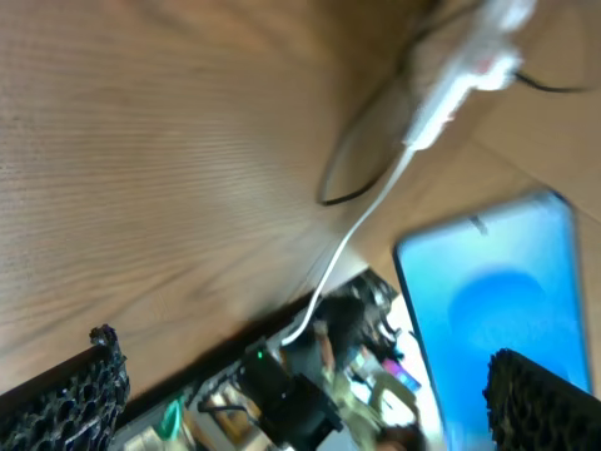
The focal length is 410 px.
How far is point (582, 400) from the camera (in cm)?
6.8
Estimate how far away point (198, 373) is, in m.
0.506
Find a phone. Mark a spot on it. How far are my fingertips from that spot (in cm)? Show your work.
Where the fingertips would meet: pixel (306, 370), depth: about 9.5 cm
Phone: pixel (486, 268), depth: about 17.5 cm
Ahead = object depth - fingertip depth = 17.5 - 9.5 = 8.0 cm
Right of the fingertips: about 7.7 cm
Down from the fingertips: about -1.5 cm
Total distance = sqrt(ahead^2 + right^2 + down^2) = sqrt(8.0^2 + 7.7^2 + (-1.5)^2) = 11.2 cm
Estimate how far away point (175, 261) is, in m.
0.311
